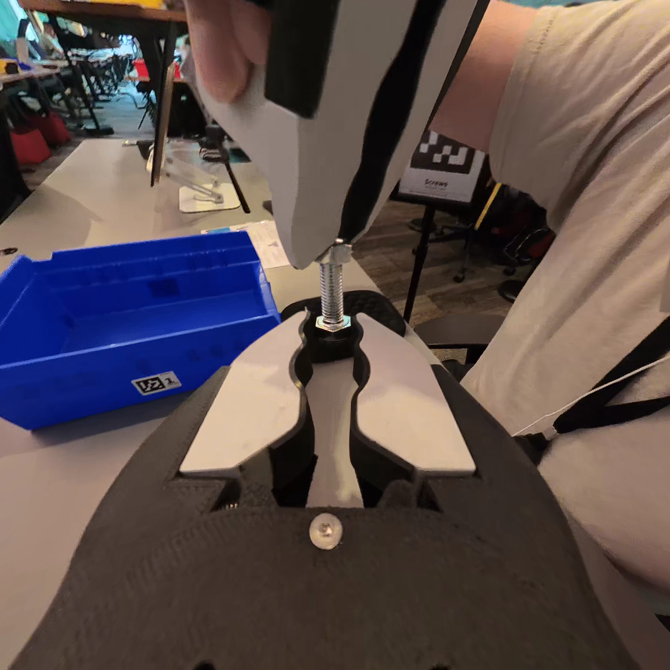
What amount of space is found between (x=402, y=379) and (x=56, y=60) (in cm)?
785.3

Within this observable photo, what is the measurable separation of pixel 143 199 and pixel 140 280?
0.630m

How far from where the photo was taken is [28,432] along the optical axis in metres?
0.294

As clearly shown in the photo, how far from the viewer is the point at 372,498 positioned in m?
0.264

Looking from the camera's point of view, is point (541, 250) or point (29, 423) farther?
point (541, 250)

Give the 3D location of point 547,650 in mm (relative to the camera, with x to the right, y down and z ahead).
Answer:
(29, 43, 38)

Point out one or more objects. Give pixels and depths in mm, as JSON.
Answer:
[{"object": "nut", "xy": [339, 249], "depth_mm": 109}, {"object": "empty blue bin", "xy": [126, 327], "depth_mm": 408}, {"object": "silver bolt", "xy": [330, 294], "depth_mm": 121}, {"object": "grey table", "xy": [90, 188], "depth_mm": 906}]

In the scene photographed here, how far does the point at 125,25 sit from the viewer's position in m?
1.189

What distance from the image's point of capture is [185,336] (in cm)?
27.1

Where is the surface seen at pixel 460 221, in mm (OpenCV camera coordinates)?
(1097, -996, 2466)

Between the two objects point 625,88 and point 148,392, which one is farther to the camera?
point 148,392

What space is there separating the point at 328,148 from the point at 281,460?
79 mm

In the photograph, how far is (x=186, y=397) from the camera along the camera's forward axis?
0.332 metres

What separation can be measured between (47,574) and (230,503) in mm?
290

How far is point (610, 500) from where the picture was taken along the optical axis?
0.767 ft

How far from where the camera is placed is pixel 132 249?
39.0 centimetres

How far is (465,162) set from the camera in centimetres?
69.3

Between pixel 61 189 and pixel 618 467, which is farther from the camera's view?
pixel 61 189
